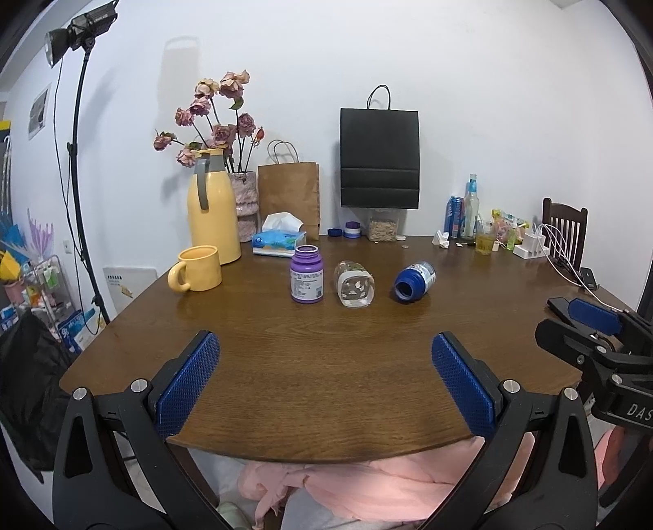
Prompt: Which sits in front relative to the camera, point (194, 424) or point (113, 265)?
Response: point (194, 424)

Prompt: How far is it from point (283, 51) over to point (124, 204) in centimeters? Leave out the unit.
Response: 93.1

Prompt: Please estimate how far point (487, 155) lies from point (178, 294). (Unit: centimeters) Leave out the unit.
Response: 115.5

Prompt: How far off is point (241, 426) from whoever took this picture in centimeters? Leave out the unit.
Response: 21.6

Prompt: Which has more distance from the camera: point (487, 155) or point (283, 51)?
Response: point (487, 155)

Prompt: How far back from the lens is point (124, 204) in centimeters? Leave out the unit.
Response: 85.7

